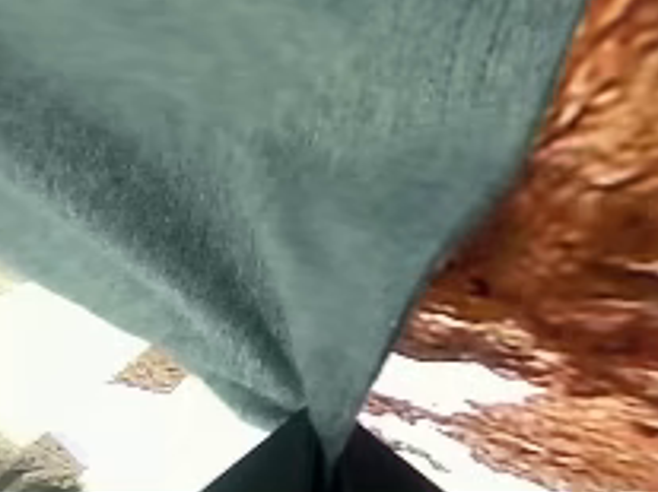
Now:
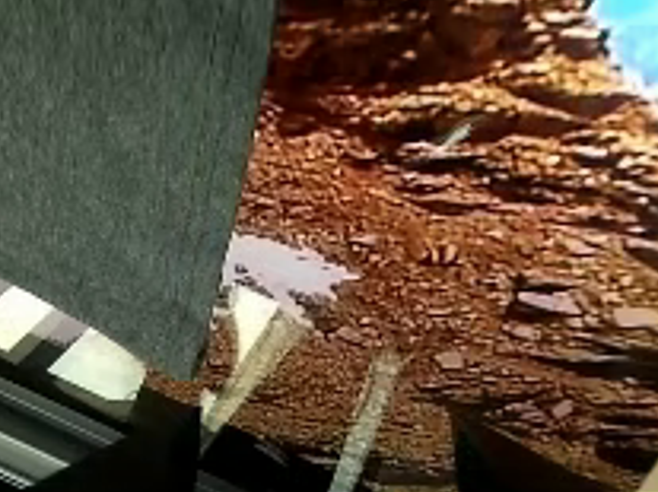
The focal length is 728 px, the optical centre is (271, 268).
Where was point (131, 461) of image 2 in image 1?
on the gripper
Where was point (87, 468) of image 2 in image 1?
on the gripper
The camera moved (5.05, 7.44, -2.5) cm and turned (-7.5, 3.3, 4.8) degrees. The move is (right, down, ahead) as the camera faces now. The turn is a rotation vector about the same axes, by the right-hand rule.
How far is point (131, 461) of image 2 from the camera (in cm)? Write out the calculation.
Match in image 1: it moves with the camera, so can't triangulate
Depth ≈ 16.4 cm
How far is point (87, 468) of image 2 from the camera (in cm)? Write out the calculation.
Match in image 1: it moves with the camera, so can't triangulate
Depth ≈ 15.2 cm
